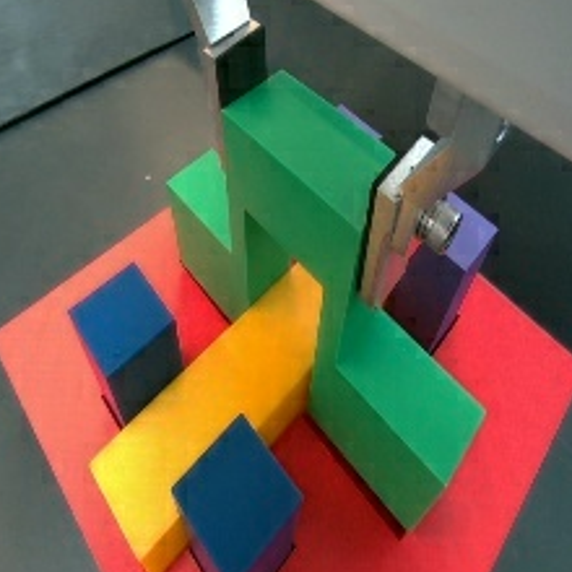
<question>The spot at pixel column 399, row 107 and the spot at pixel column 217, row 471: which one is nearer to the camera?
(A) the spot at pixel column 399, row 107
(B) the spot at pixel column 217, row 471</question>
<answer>(B)</answer>
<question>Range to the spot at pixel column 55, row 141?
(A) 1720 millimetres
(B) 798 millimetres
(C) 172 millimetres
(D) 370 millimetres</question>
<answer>(D)</answer>
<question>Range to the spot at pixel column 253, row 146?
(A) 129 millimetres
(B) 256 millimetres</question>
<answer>(A)</answer>
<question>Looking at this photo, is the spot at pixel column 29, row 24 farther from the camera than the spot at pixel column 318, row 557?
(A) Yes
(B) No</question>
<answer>(A)</answer>
